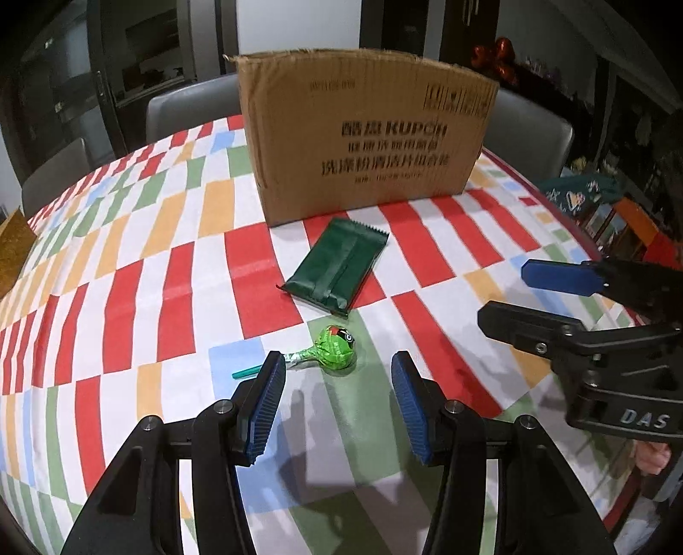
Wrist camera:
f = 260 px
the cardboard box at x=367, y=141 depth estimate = 185 mm
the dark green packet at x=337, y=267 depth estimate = 191 mm
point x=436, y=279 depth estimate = 200 mm
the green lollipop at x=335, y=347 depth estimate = 141 mm
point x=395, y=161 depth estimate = 210 mm
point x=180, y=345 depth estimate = 159 mm
